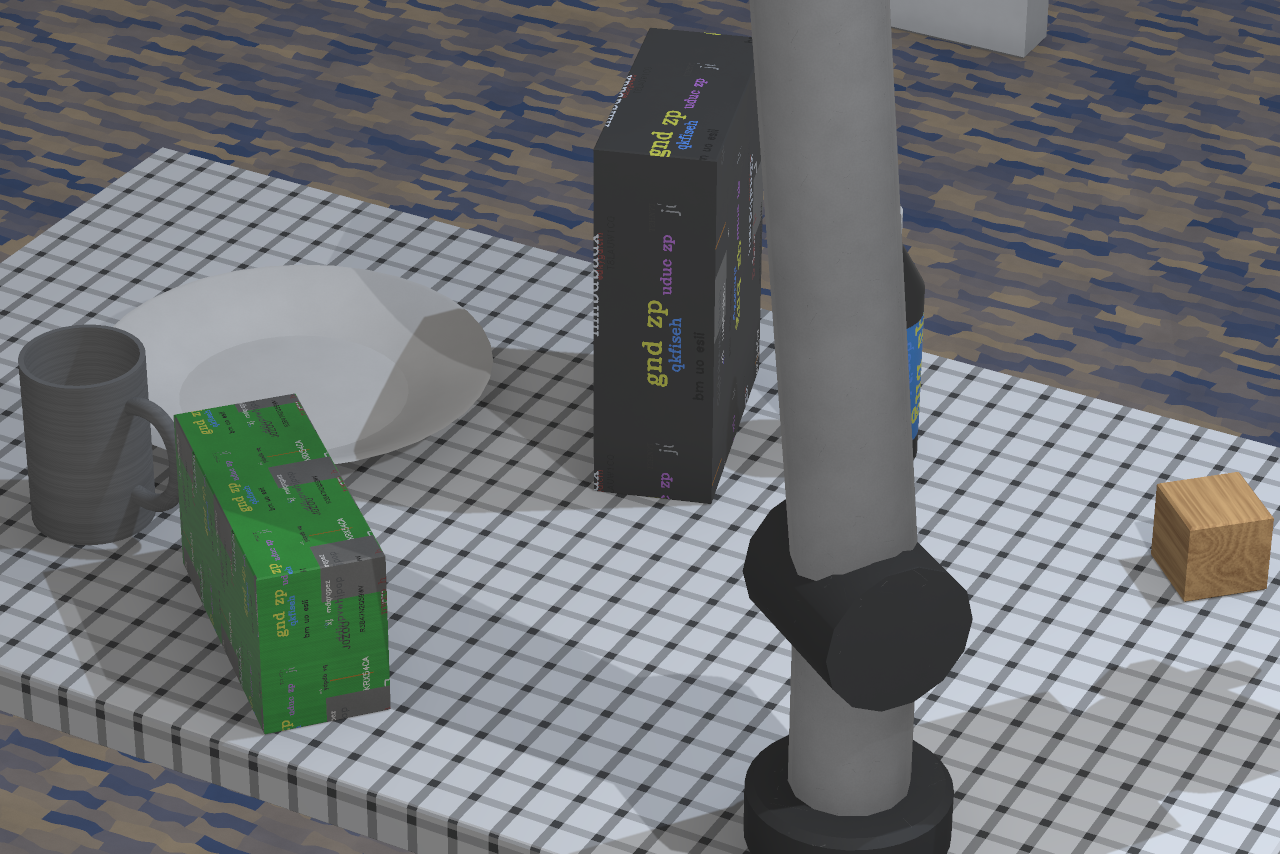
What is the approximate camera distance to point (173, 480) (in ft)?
6.993

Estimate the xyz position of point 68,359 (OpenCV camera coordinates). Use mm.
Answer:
(-310, -37, 2175)

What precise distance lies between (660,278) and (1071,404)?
0.293 metres

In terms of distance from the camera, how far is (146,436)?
2.158 m

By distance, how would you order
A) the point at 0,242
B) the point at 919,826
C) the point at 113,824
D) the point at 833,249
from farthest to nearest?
the point at 0,242 → the point at 113,824 → the point at 919,826 → the point at 833,249

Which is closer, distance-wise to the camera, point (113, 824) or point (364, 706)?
point (364, 706)

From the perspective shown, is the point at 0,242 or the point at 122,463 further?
the point at 0,242

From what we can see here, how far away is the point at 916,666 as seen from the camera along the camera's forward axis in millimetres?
1853

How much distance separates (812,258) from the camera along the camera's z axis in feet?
5.702

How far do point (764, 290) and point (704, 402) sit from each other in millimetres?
1649

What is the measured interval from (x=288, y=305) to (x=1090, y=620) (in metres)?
0.540

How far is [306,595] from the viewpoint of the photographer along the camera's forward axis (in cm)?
198.2

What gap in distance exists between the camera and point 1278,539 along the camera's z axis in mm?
2174

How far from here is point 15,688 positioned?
2.068m

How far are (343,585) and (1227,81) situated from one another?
237.6cm

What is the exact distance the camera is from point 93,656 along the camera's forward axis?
6.806 ft

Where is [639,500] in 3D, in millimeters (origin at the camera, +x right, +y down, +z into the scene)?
(0, 40, 2205)
